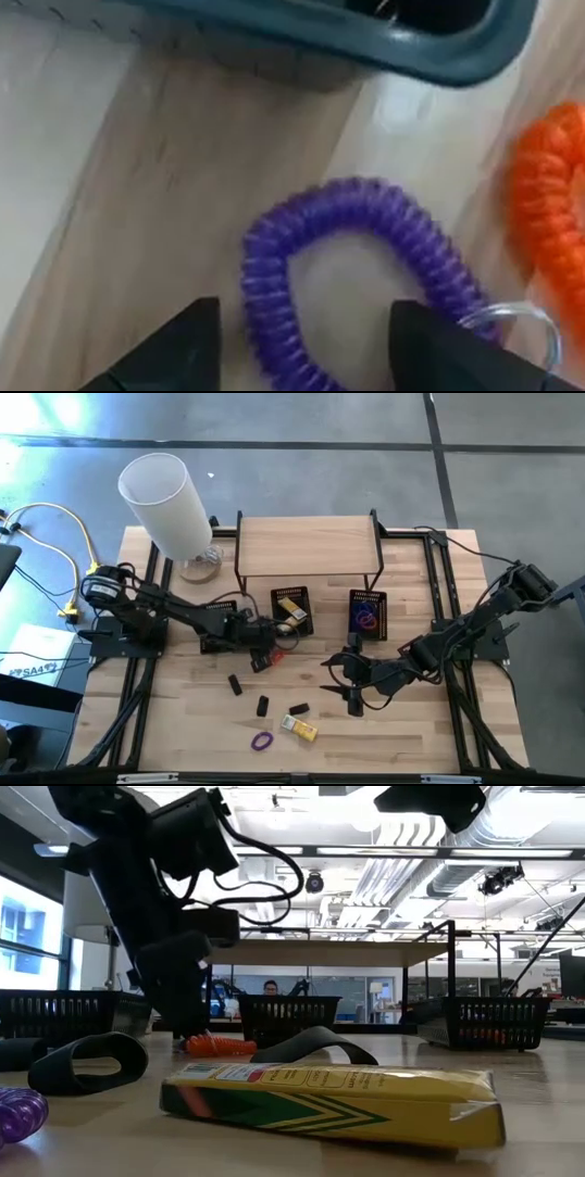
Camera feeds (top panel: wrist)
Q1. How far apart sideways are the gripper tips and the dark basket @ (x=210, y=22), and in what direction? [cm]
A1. left by 1.4

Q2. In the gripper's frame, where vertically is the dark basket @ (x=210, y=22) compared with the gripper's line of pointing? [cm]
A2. up by 5.5

